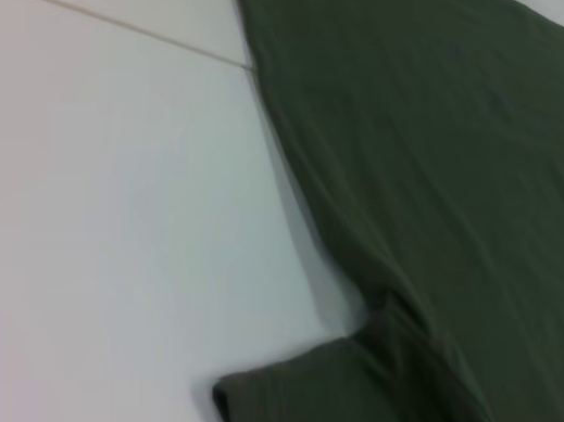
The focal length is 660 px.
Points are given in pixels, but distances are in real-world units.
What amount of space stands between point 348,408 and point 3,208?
0.447 feet

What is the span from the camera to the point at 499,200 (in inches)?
15.67

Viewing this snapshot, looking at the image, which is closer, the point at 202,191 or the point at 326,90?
the point at 202,191

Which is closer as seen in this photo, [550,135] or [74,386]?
[74,386]

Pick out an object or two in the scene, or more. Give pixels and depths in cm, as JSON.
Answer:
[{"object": "sleeve", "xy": [308, 407], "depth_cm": 23.0}]

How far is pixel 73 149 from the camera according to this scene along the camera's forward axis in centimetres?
25.3

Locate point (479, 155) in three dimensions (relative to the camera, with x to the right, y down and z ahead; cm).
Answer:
(12.6, -3.5, 42.1)

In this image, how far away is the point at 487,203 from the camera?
0.387m

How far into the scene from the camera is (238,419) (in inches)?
8.38

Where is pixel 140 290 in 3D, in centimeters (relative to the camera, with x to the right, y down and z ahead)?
(-4.8, 2.7, 22.7)

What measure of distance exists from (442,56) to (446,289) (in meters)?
0.239

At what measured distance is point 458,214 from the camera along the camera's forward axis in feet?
1.188

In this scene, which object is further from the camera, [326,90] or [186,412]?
[326,90]

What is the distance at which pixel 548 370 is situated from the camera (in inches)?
12.24

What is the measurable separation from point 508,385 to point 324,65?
0.205 metres

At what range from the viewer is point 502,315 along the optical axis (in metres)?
0.320

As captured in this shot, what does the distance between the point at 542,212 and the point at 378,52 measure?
0.148 metres

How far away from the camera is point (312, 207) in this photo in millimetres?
302
